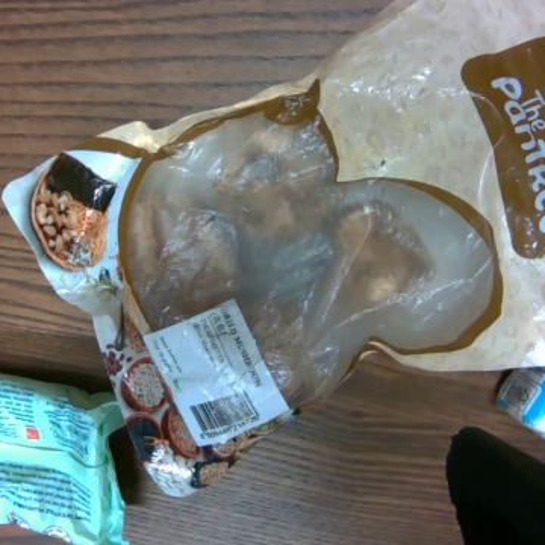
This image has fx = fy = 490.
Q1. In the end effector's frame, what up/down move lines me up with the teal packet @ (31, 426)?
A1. 7 cm down

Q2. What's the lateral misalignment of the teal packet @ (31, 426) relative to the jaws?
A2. 8 cm left

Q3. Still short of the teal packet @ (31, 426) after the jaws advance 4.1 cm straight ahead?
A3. Yes

